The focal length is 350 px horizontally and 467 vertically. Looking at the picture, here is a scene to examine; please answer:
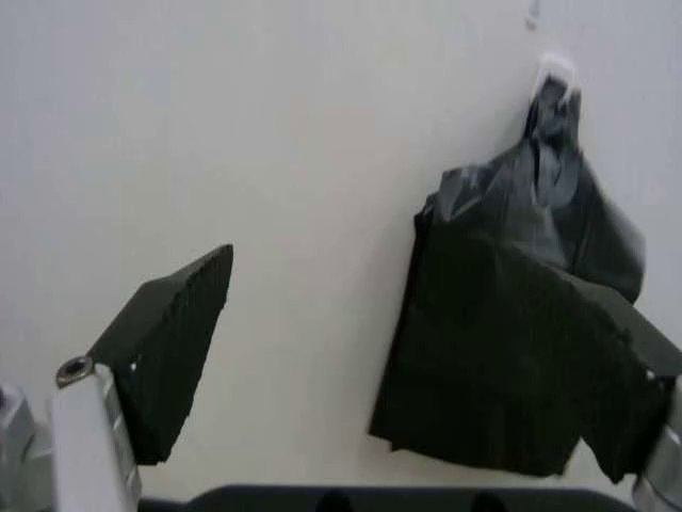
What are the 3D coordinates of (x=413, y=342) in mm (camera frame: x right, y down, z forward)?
(98, 84, 455)

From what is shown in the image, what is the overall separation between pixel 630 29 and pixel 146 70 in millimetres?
624

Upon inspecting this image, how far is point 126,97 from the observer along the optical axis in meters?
0.404

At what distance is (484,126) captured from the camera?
46.6 centimetres

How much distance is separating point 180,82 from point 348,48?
205 mm

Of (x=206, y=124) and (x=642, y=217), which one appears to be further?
(x=642, y=217)

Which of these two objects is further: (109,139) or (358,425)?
(358,425)

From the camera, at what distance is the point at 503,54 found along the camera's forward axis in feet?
1.479

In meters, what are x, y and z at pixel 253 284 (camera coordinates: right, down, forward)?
(-0.117, 0.027, 0.469)

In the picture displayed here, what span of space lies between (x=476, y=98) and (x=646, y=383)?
0.442 metres

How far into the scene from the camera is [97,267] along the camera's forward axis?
43.7cm

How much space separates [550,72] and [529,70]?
0.031 metres

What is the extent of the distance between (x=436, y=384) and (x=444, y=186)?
20.0 cm

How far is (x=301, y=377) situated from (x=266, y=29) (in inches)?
13.72

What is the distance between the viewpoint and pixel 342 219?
46.7 centimetres

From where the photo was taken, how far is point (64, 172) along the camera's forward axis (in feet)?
1.348

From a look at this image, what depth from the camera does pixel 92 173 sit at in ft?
1.362

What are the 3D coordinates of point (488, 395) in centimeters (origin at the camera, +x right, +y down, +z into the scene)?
(20.6, 14.2, 47.7)

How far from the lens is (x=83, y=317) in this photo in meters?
0.448

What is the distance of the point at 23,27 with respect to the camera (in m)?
0.378
